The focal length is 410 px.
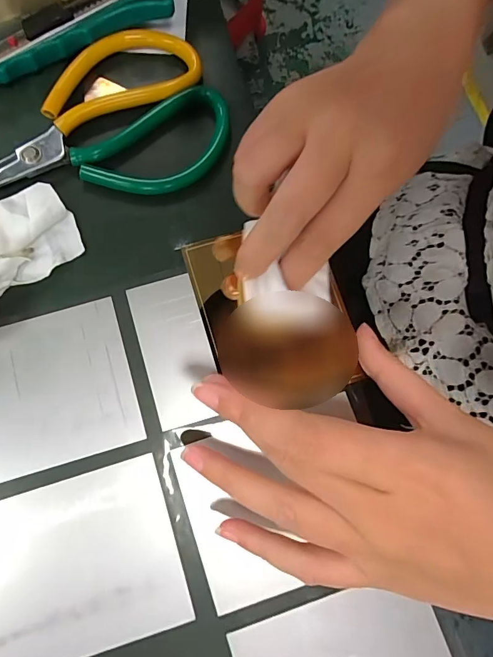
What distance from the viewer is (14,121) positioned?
0.728ft

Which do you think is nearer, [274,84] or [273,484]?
[273,484]

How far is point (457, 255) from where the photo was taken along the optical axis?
32.7 cm

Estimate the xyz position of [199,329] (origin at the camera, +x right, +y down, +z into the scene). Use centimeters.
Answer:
(-2.9, -0.1, 23.0)

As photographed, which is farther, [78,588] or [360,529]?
[78,588]

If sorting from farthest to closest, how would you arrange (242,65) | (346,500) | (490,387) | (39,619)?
(242,65), (490,387), (39,619), (346,500)

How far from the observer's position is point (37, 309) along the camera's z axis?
0.699ft

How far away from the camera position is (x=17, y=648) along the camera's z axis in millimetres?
198

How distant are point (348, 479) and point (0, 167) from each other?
0.238 metres

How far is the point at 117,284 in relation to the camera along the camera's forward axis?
8.77 inches

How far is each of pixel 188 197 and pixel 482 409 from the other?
0.808ft

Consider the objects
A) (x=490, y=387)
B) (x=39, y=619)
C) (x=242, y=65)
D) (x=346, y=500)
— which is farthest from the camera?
(x=242, y=65)

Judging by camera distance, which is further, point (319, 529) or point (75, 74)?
point (75, 74)

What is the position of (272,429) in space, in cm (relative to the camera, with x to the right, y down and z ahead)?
(0.8, 3.8, 17.2)

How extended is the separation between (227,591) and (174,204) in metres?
0.206

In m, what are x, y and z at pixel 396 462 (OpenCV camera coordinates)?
(0.053, 0.048, 0.171)

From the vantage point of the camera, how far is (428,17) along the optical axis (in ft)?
0.686

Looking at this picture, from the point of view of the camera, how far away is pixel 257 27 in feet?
3.380

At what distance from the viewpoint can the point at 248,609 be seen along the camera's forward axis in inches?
8.65

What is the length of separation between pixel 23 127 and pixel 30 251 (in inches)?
3.24

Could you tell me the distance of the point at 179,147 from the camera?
23.7cm

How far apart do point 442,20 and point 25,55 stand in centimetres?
23.0

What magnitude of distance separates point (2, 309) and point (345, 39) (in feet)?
3.944
